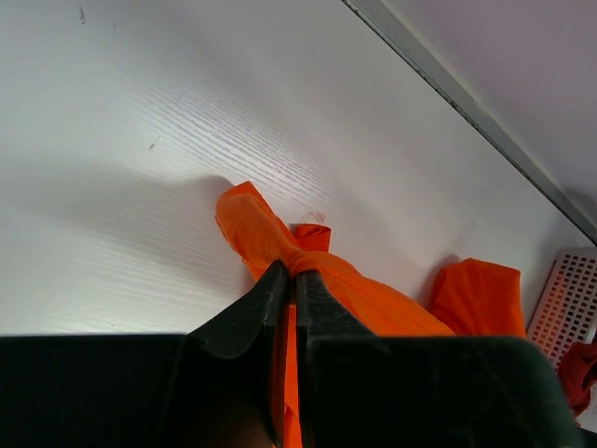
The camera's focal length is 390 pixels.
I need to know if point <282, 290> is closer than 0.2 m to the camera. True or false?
true
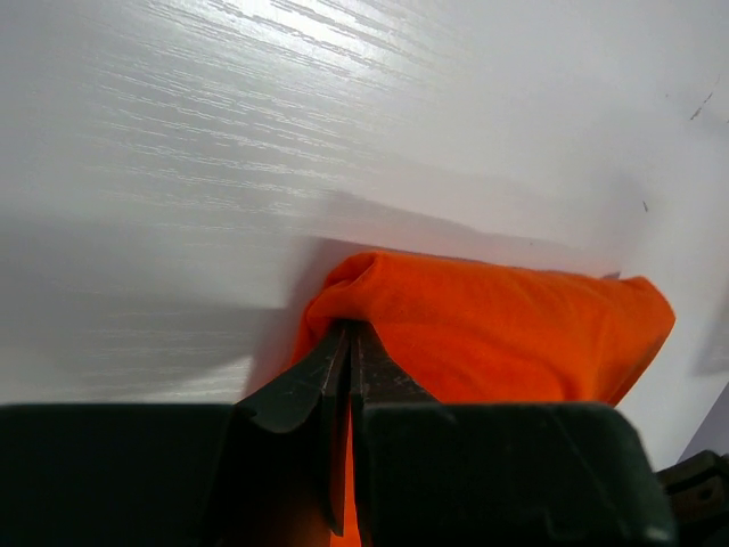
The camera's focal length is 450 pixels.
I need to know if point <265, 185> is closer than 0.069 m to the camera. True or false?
false
